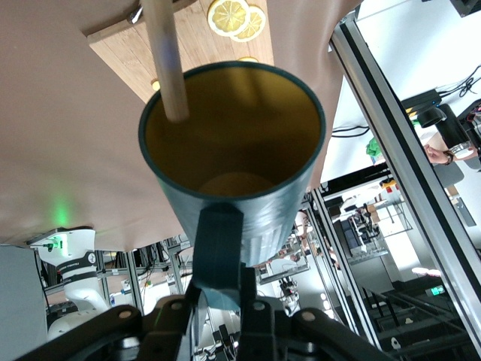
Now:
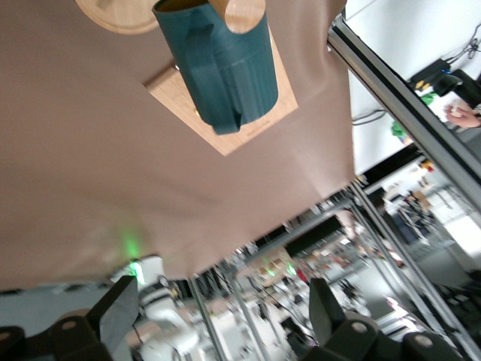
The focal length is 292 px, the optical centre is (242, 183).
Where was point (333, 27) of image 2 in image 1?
[341, 24]
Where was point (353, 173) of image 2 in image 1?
[318, 180]
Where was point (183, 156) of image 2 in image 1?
[131, 131]
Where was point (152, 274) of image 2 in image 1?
[80, 248]
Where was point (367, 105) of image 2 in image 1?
[352, 119]
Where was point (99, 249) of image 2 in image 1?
[14, 213]
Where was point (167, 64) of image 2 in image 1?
[120, 13]
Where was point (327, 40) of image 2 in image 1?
[330, 38]
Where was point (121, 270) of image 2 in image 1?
[43, 237]
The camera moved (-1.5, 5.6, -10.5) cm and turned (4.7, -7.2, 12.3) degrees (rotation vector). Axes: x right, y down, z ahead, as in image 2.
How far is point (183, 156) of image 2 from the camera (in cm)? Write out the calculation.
In image 1: (131, 131)
Lens distortion: small
With the camera's turn undone = (131, 131) rotated by (-4.7, 7.2, -12.3) degrees = (166, 177)
Disparity in y = 177 - 156 = 21 px
Pixels from centre = 177 - 183 = -6 px
Depth = (focal length · move down - pixels from centre · move ahead) / disparity = (292 · 5.6 - (-6) · (-10.5)) / 21 = (1635.2 - 63) / 21 = 1572.2 / 21 = 74.9 cm
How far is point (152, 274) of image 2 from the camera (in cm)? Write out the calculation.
In image 1: (80, 248)
Lens distortion: small
With the camera's turn undone = (80, 248) rotated by (-4.7, 7.2, -12.3) degrees = (141, 298)
Disparity in y = 298 - 274 = 24 px
Pixels from centre = 298 - 183 = 115 px
Depth = (focal length · move down - pixels from centre · move ahead) / disparity = (292 · 5.6 - 115 · (-10.5)) / 24 = (1635.2 - (-1207.5)) / 24 = 2842.7 / 24 = 118.4 cm
